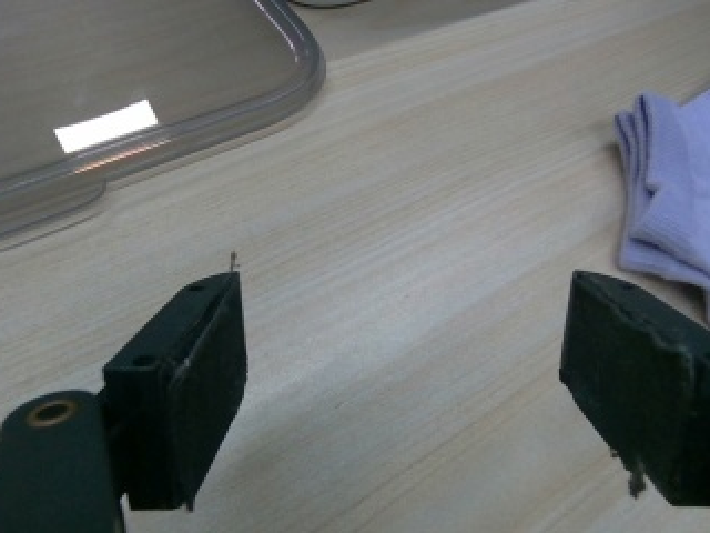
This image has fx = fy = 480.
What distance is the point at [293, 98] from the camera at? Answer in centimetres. roughly 18.7 cm
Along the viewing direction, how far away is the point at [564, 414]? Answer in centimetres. roughly 13.4 cm
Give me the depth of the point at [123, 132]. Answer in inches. roughly 6.7 in
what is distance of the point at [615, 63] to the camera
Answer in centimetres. roughly 22.0 cm
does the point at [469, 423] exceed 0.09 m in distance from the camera yes
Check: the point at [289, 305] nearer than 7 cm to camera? no
